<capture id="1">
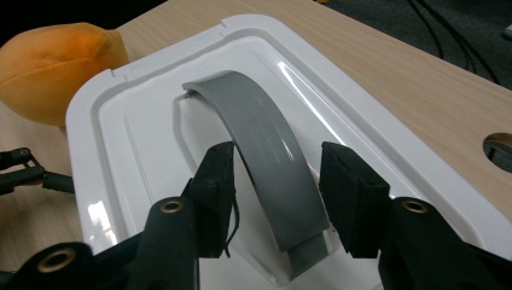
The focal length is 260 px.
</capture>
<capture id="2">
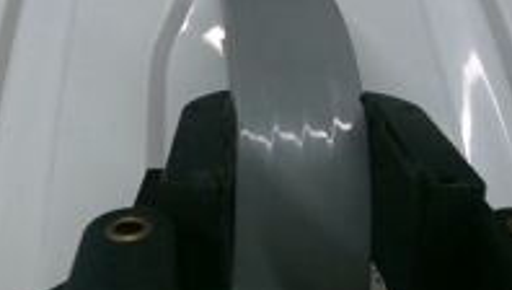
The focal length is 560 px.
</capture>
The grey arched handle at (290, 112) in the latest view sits 9.5cm from the camera.
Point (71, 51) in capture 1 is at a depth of 26.1cm.
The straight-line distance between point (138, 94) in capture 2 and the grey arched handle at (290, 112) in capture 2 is 10.6cm.
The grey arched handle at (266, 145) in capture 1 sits 10.7cm from the camera.
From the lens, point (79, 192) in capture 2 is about 17.7cm away.
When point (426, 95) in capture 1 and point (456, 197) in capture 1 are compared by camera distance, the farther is point (426, 95) in capture 1.
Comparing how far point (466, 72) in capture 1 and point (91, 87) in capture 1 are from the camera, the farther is point (466, 72) in capture 1.
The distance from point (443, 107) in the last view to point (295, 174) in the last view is 10.9cm.
